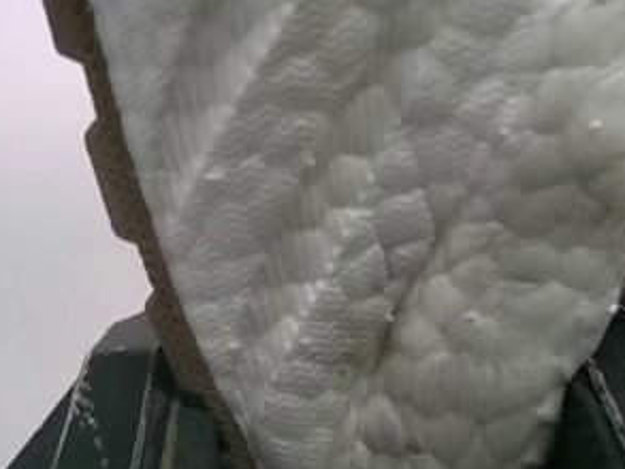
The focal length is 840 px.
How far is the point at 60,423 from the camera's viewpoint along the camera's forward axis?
0.215ft

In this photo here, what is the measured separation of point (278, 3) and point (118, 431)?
3.4cm

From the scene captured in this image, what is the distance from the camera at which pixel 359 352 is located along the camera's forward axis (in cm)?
6.5

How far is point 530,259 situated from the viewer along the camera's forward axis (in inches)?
2.47

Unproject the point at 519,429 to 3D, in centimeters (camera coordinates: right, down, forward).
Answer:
(1.6, 1.6, 6.7)

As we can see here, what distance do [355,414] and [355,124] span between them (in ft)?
0.078

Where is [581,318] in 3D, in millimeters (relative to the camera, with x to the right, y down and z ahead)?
(21, 7, 66)

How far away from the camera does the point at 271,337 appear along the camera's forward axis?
0.212ft

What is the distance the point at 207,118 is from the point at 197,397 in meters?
0.024

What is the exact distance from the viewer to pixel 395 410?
67 millimetres

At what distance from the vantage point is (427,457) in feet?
0.222

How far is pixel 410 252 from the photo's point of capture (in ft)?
0.205

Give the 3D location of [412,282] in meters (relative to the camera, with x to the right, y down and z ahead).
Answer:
(0.008, 0.004, 0.064)

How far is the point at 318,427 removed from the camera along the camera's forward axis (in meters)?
0.067

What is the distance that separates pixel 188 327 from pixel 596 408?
32 millimetres

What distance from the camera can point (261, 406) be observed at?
6.7cm

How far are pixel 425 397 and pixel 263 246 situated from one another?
1.8 centimetres
